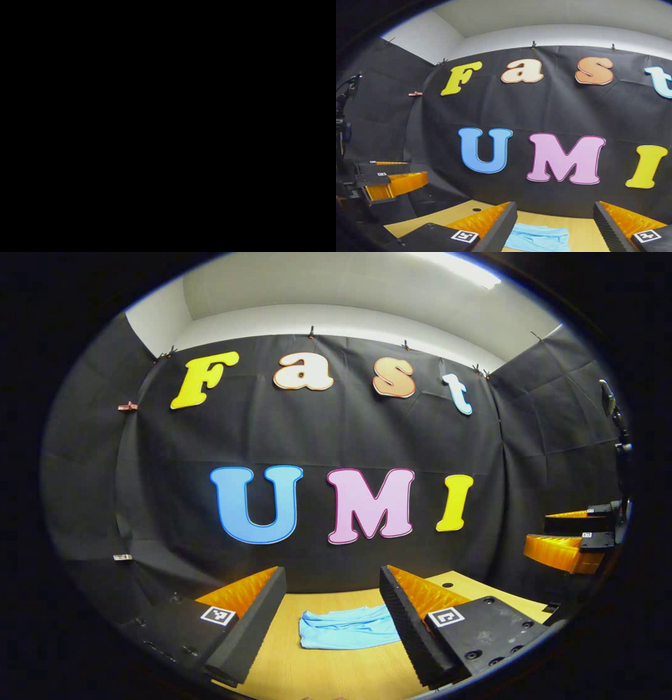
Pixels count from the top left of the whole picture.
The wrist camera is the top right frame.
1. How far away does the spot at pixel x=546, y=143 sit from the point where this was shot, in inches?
27.4 in.
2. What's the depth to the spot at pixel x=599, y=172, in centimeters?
57.6 cm.
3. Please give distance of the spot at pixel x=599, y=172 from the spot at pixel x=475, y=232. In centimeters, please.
71.1 cm.
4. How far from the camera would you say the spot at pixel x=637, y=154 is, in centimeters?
49.2 cm.
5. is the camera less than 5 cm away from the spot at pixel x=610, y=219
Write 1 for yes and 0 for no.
0
